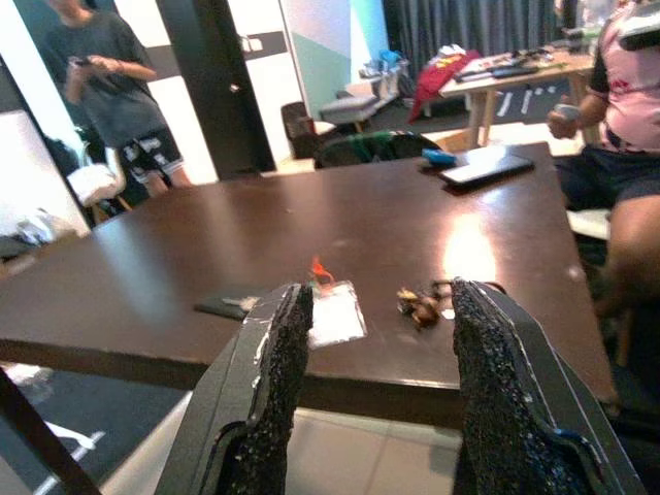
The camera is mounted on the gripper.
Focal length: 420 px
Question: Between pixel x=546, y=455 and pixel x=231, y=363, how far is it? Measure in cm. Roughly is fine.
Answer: 5 centimeters

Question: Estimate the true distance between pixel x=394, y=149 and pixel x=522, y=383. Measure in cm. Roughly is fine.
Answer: 114 centimeters

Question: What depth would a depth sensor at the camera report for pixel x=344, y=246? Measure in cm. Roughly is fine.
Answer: 65 centimeters

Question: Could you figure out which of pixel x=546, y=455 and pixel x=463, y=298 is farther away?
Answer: Pixel x=463, y=298

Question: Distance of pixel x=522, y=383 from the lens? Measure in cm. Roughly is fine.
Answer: 7 centimeters

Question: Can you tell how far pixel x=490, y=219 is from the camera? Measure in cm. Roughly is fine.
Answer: 61 centimeters

